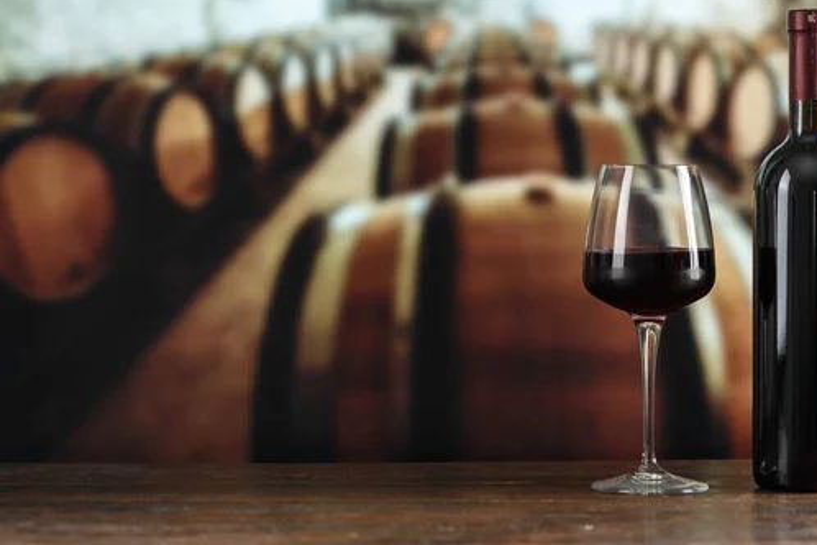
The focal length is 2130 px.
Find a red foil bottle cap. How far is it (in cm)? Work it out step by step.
Pixel: (809, 54)
Endpoints: (809, 10), (809, 99)
Size in the image = 99 − 10 = 89 px
True size ≈ 5.8 cm
Distance from the camera = focal length × true size / size in the image = 2130 × 5.8 / 89 = 138.8 cm
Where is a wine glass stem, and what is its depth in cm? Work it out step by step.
Pixel: (648, 389)
Endpoints: (648, 319), (650, 473)
Size in the image = √((650 − 648)² + (473 − 319)²) = 154 px
True size ≈ 10.6 cm
Distance from the camera = focal length × true size / size in the image = 2130 × 10.6 / 154 = 146.6 cm
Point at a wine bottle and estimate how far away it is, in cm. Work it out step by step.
Pixel: (806, 286)
Endpoints: (806, 490), (809, 10)
Size in the image = √((809 − 806)² + (490 − 10)²) = 480 px
True size ≈ 31.6 cm
Distance from the camera = focal length × true size / size in the image = 2130 × 31.6 / 480 = 140.2 cm
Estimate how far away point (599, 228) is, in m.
1.436
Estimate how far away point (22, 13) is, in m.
1.674
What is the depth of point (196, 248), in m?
1.673
